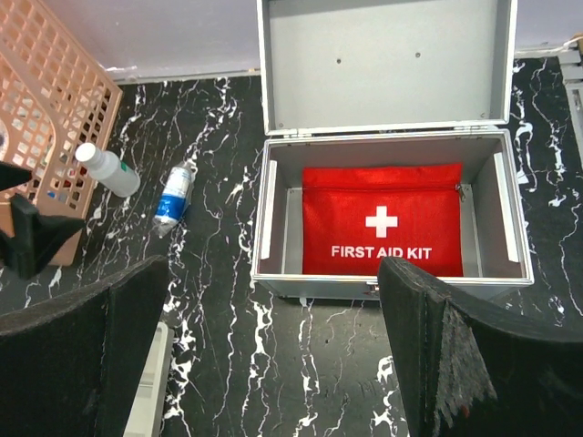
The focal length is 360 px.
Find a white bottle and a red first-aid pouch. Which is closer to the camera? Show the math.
White bottle: at (104, 166), depth ≈ 48.8 cm
Red first-aid pouch: at (365, 214), depth ≈ 42.5 cm
Comparison: 42.5 < 48.8
Closer: red first-aid pouch
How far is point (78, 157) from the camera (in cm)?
47.0
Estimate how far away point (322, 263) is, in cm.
43.6
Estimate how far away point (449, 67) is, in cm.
38.8
